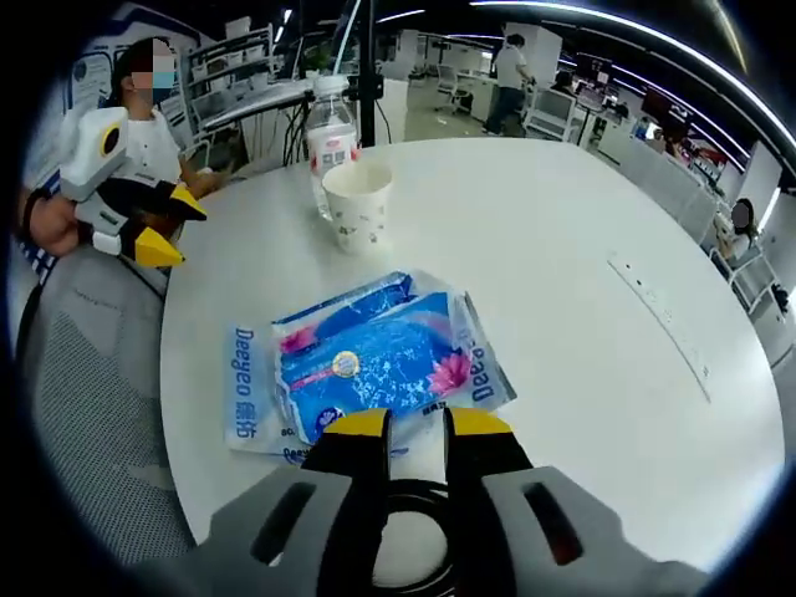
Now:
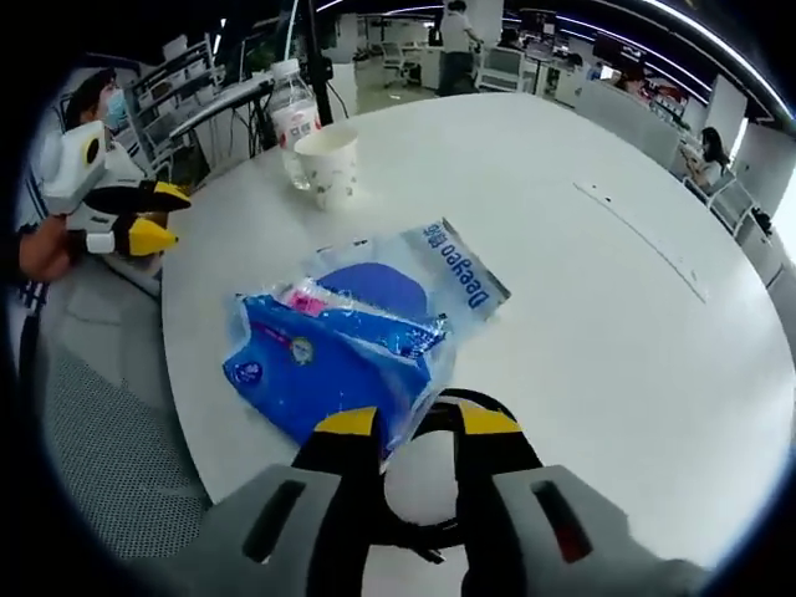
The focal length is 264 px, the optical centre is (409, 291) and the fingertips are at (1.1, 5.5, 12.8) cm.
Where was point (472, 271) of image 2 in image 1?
[482, 364]
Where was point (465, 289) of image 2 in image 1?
[472, 379]
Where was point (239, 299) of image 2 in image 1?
[240, 335]
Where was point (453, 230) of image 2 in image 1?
[473, 310]
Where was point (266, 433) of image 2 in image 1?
[252, 470]
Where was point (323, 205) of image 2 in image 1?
[345, 247]
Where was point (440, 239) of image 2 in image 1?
[459, 318]
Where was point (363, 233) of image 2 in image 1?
[381, 287]
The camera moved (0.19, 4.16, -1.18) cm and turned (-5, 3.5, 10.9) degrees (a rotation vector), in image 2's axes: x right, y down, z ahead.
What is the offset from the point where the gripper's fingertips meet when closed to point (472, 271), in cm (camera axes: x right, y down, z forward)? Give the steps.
Match in image 1: (482, 364)
Lens distortion: small
Corrected for the turn = (482, 364) rotated by (5, -3.5, -10.9) degrees = (474, 326)
Parallax in y = 326 - 271 = 55 px
Pixels from centre = 326 - 291 = 35 px
Depth = (focal length * move down - pixels from centre * move ahead) / parallax = (264 * 4.16 - 35 * (-1.18)) / 55 = (1098.24 - (-41.3)) / 55 = 1139.54 / 55 = 20.7 cm
Right of the camera = (x - centre x) * depth / focal length = (472 - 409) * 20.7 / 264 = 4.9 cm
Down from the camera = (y - centre y) * depth / focal length = (271 - 291) * 20.7 / 264 = -1.6 cm
Offset = (right, down, depth) - fingertips = (4.9, -1.6, 20.7) - (1.1, 5.5, 12.8) = (3.8, -7.1, 7.9) cm
Would closing now pinch that exact spot? no
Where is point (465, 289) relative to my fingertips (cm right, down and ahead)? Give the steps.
Match in image 1: (472, 379)
Lens distortion: too large to triangulate
Depth by eye: about 20.2 cm
Right of the camera = (x - centre x) * depth / focal length = (465 - 409) * 20.2 / 264 = 4.3 cm
Down from the camera = (y - centre y) * depth / focal length = (289 - 291) * 20.2 / 264 = -0.2 cm
Offset = (right, down, depth) - fingertips = (4.3, -0.2, 20.2) - (1.1, 5.5, 12.8) = (3.2, -5.7, 7.4) cm
Would closing now pinch that exact spot? no
